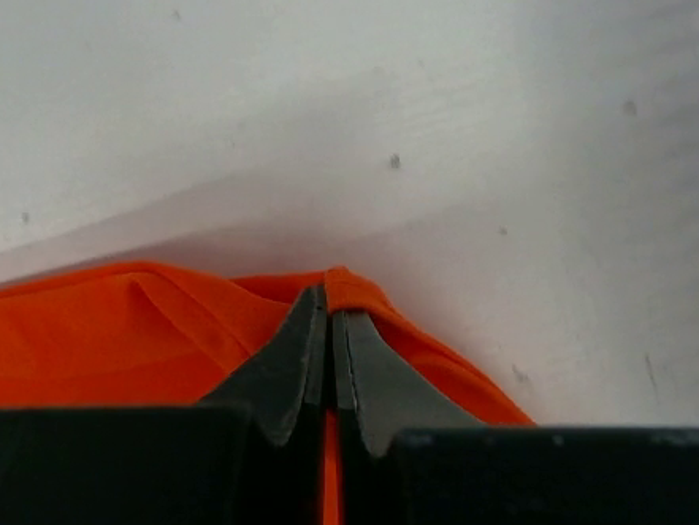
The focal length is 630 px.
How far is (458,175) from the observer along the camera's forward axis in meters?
0.19

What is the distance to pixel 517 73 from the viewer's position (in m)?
0.19

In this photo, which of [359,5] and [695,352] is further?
[695,352]

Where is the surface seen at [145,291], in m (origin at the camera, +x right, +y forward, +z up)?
(-0.058, 0.177, -0.008)

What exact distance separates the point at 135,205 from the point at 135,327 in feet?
0.12

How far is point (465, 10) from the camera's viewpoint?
7.32 inches

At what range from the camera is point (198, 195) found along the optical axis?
0.626ft

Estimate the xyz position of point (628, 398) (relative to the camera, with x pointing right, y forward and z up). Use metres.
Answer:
(0.092, 0.209, -0.045)

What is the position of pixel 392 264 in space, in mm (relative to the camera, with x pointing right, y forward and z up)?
(13, 198, 0)

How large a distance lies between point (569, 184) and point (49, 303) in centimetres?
16.1

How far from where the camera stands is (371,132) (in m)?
0.19

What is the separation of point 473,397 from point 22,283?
0.14 meters

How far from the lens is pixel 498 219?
0.20 meters

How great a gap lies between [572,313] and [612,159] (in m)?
0.05

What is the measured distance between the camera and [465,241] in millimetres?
198

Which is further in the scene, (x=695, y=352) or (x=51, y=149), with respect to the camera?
(x=695, y=352)

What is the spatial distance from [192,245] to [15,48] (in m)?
0.08

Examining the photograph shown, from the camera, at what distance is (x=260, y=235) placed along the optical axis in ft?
0.64

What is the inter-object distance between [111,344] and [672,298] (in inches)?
6.96

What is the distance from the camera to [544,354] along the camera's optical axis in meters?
0.20
